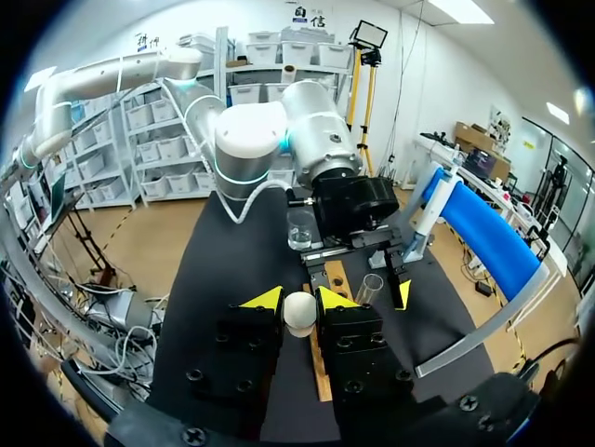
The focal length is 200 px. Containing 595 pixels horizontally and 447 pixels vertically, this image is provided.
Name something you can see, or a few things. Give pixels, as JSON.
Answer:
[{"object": "small glass beaker", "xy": [299, 231]}, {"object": "tube", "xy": [369, 290]}, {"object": "white round stopper", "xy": [299, 312]}]

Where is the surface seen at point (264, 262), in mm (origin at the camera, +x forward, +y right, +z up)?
(452, -88, -105)

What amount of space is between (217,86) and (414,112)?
7.959 ft

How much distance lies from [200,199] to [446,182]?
228.1 centimetres

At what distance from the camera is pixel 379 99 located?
1972 millimetres

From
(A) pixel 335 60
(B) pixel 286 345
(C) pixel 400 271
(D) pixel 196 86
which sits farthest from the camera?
(A) pixel 335 60

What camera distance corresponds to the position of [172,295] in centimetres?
34.3

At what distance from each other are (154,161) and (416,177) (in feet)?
11.58

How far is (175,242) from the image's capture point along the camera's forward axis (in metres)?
1.49

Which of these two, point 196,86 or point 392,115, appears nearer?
point 196,86

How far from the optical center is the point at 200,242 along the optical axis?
48.5 centimetres

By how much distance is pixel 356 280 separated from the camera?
41.5 cm

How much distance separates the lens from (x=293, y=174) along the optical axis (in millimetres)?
1958

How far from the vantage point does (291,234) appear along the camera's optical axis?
465 millimetres

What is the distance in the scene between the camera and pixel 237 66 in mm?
1237

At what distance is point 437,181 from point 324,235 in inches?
9.78

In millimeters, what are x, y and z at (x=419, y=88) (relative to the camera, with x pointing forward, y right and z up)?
(1872, 1607, 1744)

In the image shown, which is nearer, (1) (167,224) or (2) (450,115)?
(1) (167,224)
